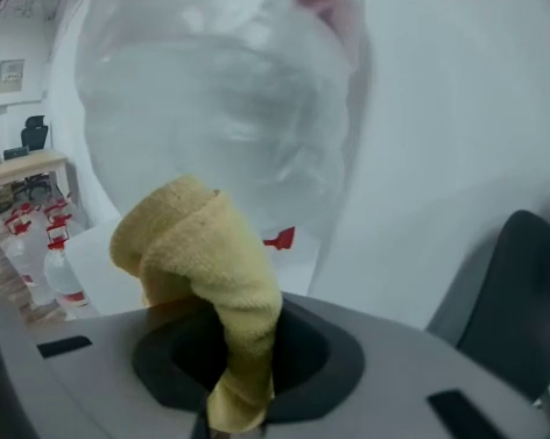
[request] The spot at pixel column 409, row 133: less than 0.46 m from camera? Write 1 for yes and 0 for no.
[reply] 1
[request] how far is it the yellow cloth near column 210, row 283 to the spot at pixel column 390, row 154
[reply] It's about 0.28 m.
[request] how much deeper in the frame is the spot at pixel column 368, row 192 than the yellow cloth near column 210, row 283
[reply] The gap is 0.19 m.
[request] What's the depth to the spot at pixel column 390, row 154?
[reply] Approximately 0.23 m.
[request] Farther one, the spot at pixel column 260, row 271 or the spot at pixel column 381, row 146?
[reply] I'd go with the spot at pixel column 381, row 146.
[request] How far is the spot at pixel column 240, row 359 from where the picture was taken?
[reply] It's 0.08 m away.
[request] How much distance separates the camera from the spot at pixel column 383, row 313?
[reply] Maybe 0.31 m.
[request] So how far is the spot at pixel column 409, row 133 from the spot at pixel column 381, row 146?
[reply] Somewhere around 0.05 m.
